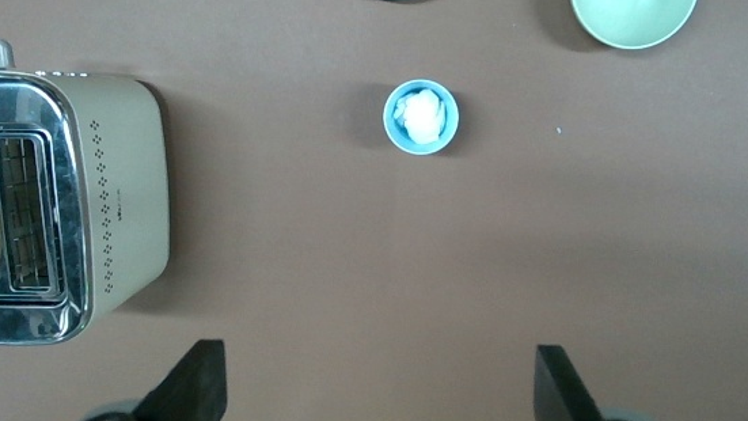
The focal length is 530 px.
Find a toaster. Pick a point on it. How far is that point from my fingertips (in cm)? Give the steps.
Where the fingertips would meet: at (381, 373), depth ≈ 16.4 cm
Toaster: at (71, 175), depth ≈ 45.5 cm
Forward = object depth - fingertip depth = 45.5 - 16.4 = 29.1 cm
Right of the fingertips ≈ -28.8 cm
Down from the fingertips ≈ -6.1 cm
Straight-line distance = √(forward² + right² + down²) = √(29.1² + (-28.8)² + (-6.1)²) = 41.4 cm
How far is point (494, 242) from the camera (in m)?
0.641
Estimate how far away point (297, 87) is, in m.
0.614
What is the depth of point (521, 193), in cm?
63.1
